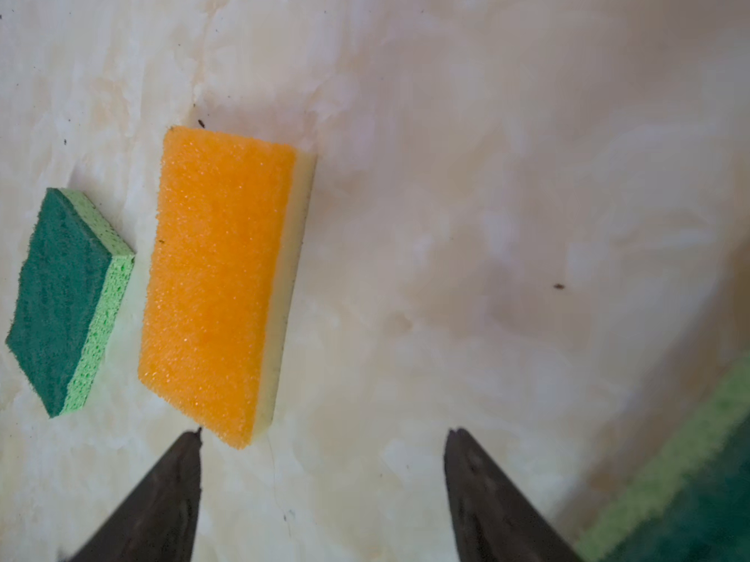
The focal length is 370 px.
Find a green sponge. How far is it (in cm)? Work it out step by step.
Pixel: (77, 266)
Endpoints: (37, 392), (95, 208)
Size in the image = √((95 − 37)² + (392 − 208)²) = 193 px
True size ≈ 11.8 cm
Depth = focal length × true size / size in the image = 370 × 11.8 / 193 = 22.6 cm
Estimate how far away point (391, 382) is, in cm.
13.7
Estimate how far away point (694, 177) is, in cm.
9.4
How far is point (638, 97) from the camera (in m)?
0.099
